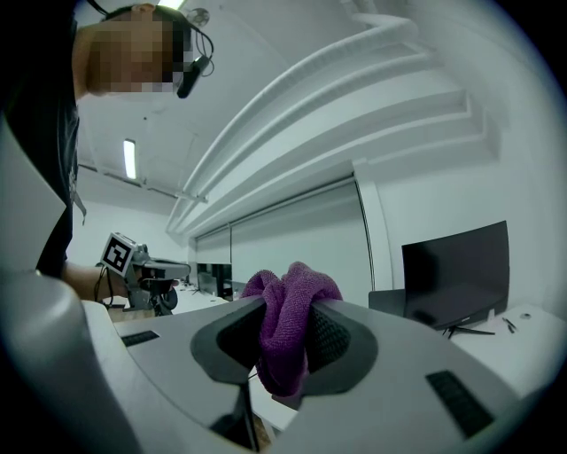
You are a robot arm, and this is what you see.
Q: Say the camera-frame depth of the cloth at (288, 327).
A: Approx. 7.4cm.
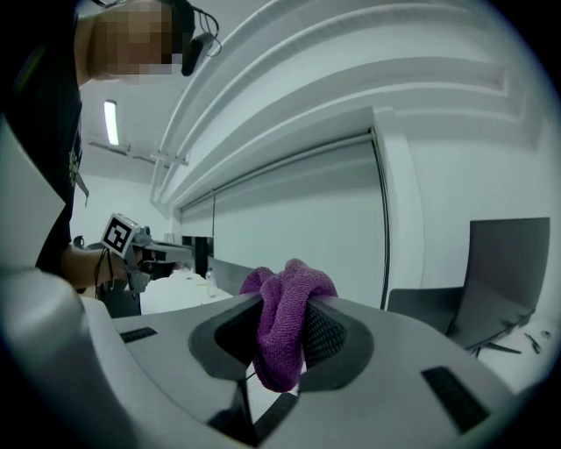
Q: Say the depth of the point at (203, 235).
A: Approx. 173.5cm.
